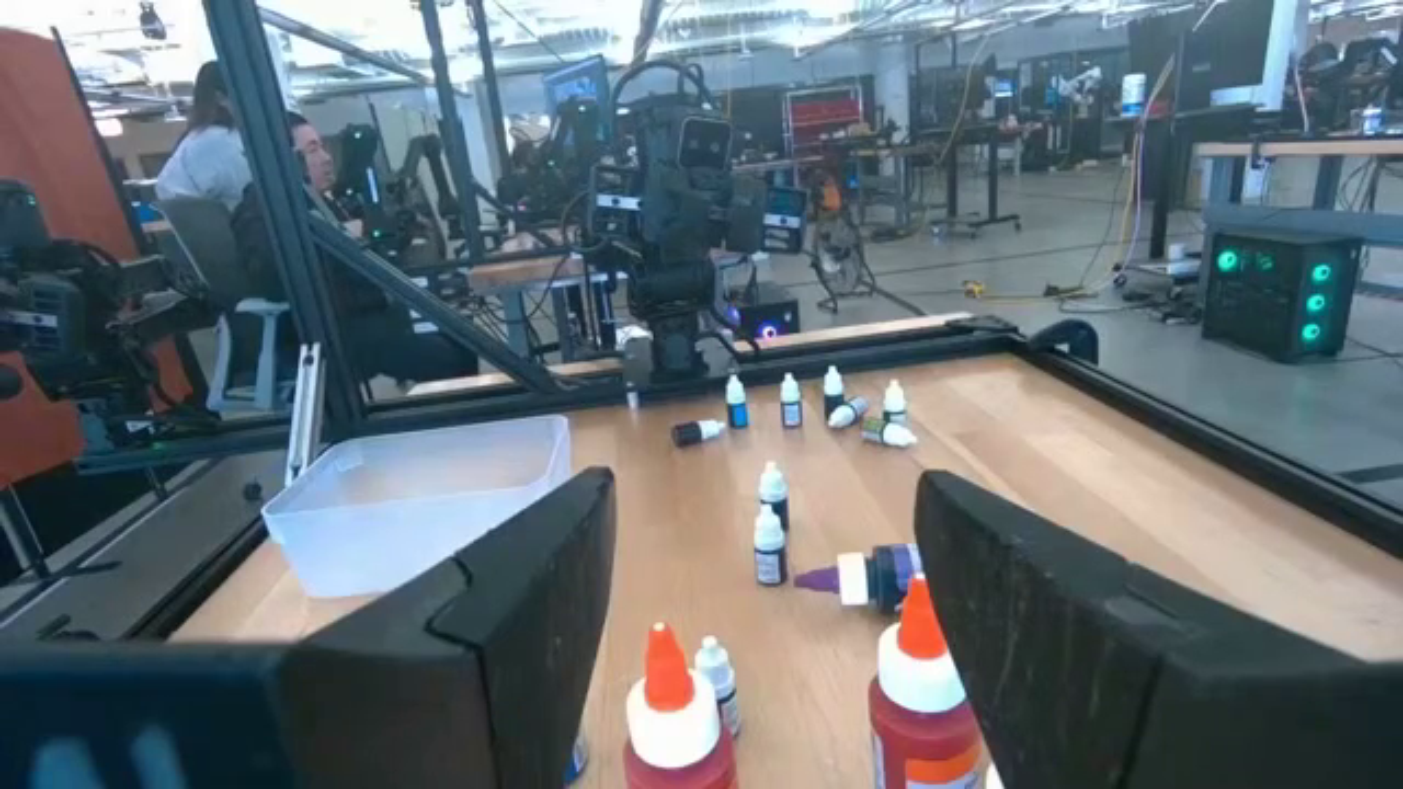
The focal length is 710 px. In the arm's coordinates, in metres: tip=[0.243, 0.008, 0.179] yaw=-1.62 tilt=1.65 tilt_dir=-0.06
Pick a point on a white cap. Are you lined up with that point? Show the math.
White cap: pixel (768, 522)
Spot straight below the gripper: below the picture
Gap right in the picture ≈ 0.012 m
Gap up in the picture ≈ 0.277 m
Picture right, in the arm's axes = (cos(yaw), sin(yaw)) = (cos(-1.62), sin(-1.62)) = (-0.049, -0.999)
Picture up, in the arm's axes = (-sin(yaw), cos(yaw)) = (0.999, -0.049)
Move = gap right * picture right + gap up * picture up = 0.012 * (-0.049, -0.999) + 0.277 * (0.999, -0.049) = (0.276, -0.026) m
New position = tip + move = (0.243, 0.008) + (0.276, -0.026) = (0.519, -0.018) m
Length of the move = sqrt(0.276^2 + (-0.026)^2) = 0.277 m
Lined up (within 0.02 m)? 0.277 >= 0.02, so no
